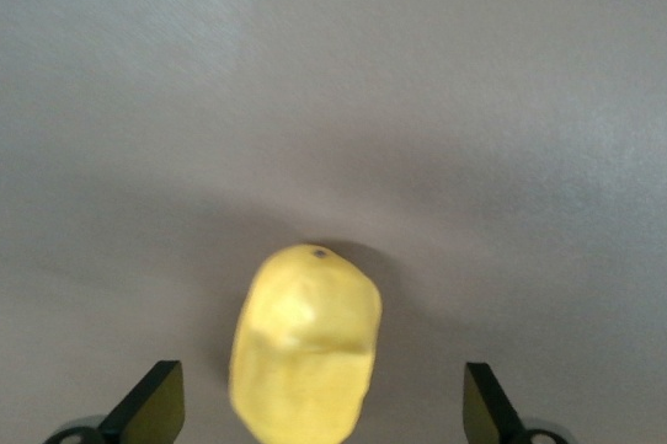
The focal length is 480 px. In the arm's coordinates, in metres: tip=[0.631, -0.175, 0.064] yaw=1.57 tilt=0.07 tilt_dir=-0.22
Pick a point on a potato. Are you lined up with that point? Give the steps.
Potato: pixel (308, 343)
Where the gripper would land: (324, 393)
Gap right in the image ≈ -0.004 m
Gap up in the image ≈ 0.021 m
Image right, in the arm's axes = (cos(yaw), sin(yaw)) = (cos(1.57), sin(1.57)) = (0.001, 1.000)
Image up, in the arm's axes = (-sin(yaw), cos(yaw)) = (-1.000, 0.001)
Move = gap right · image right + gap up · image up = -0.004 · (0.001, 1.000) + 0.021 · (-1.000, 0.001) = (-0.021, -0.004) m
Goal = tip + move = (0.631, -0.175) + (-0.021, -0.004) = (0.610, -0.179) m
Distance to move = √((-0.021)² + (-0.004)²) = 0.021 m
Lined up (within 0.02 m)? 0.021 ≥ 0.02, so no
